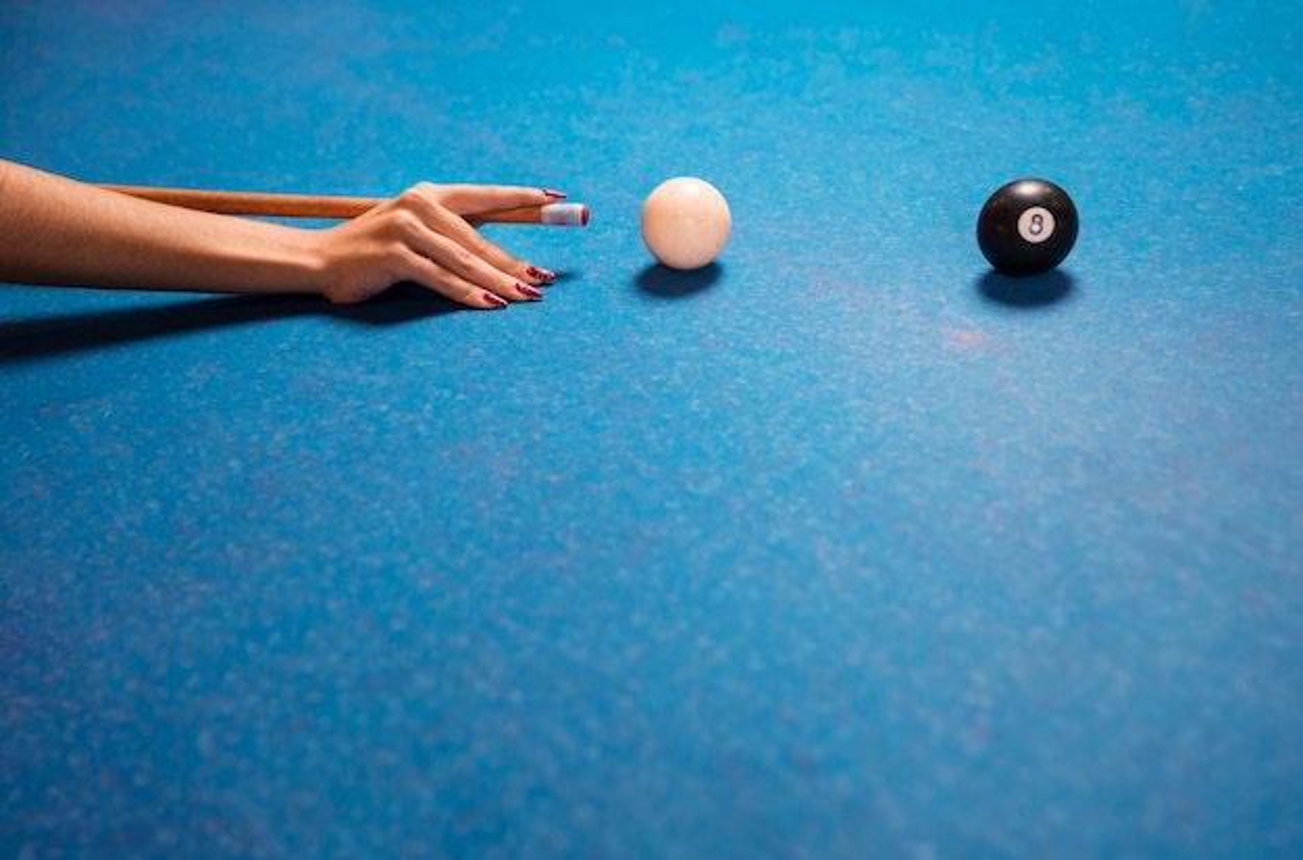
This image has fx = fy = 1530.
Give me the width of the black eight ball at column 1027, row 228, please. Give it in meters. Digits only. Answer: 0.059
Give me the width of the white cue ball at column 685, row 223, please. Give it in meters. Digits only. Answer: 0.055
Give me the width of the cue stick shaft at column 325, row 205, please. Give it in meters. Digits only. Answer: 0.013
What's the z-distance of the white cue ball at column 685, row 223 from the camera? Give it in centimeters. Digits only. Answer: 90.8
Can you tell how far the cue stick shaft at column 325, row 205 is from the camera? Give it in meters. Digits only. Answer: 0.962
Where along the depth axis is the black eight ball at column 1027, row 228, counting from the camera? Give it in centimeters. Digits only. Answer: 87.9
